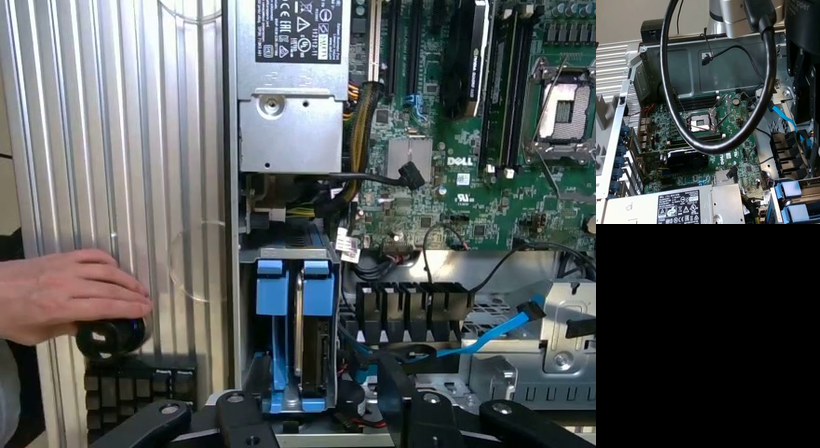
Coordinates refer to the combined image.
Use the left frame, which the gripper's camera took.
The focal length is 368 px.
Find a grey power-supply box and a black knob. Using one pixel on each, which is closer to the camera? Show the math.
Grey power-supply box: at (290, 93), depth ~ 21.9 cm
Black knob: at (112, 337), depth ~ 37.5 cm
Comparison: 21.9 < 37.5
Closer to the camera: grey power-supply box
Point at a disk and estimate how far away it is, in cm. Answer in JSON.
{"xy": [312, 348], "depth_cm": 26.7}
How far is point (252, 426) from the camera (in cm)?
8.7
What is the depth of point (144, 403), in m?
0.41
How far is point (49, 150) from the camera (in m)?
0.40
